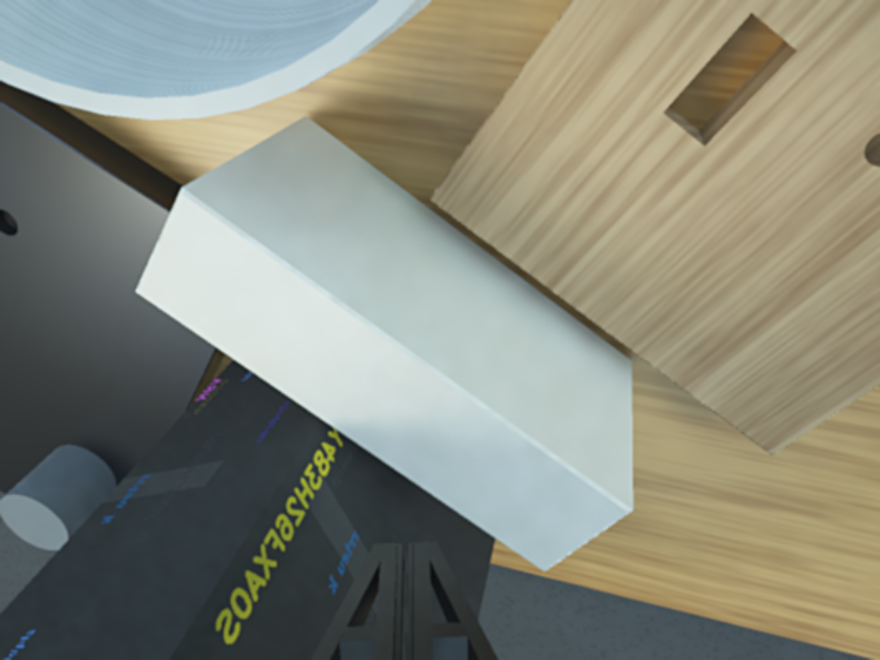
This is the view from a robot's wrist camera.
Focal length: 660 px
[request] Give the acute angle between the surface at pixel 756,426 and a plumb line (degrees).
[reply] 90
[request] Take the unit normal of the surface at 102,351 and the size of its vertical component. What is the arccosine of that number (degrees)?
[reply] 0
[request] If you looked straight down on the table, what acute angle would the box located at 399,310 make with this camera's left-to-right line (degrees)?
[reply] 34
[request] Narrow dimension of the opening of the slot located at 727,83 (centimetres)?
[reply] 1.3
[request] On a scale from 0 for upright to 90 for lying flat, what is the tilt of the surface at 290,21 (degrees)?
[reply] 22
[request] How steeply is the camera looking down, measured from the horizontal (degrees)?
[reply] 56
